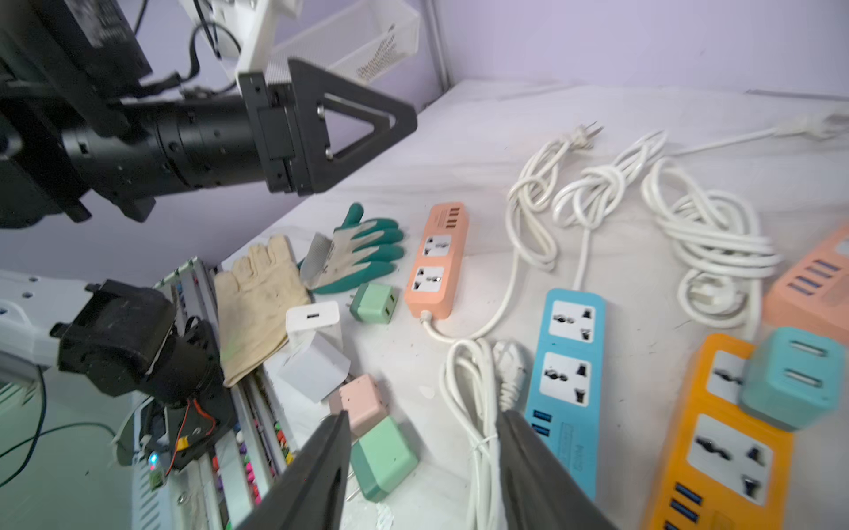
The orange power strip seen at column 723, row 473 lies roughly 21.2 centimetres from the fingertips.
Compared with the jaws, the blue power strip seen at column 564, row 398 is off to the right.
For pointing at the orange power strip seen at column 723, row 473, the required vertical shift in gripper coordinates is down.
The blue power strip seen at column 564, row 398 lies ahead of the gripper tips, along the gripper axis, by 9.9 centimetres.
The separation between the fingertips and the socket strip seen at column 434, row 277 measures 25.4 centimetres.
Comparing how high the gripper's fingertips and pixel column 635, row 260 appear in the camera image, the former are lower.
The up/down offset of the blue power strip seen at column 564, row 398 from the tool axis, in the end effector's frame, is 10.4 centimetres down.
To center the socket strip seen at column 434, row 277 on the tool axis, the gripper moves 1.5 centimetres right and 8.4 centimetres down.
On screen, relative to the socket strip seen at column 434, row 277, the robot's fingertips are lower.
